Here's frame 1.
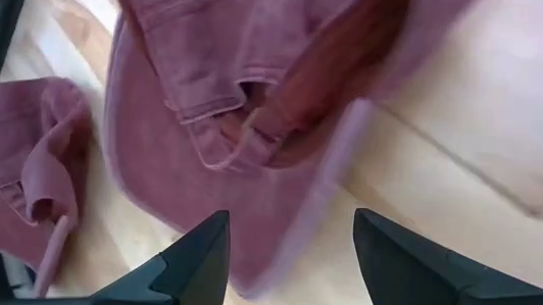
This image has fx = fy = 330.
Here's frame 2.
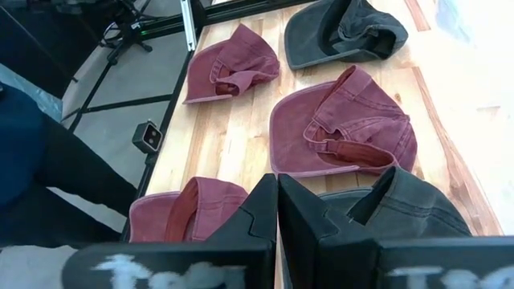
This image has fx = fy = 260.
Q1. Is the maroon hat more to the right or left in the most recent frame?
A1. right

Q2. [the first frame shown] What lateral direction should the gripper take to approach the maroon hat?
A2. left

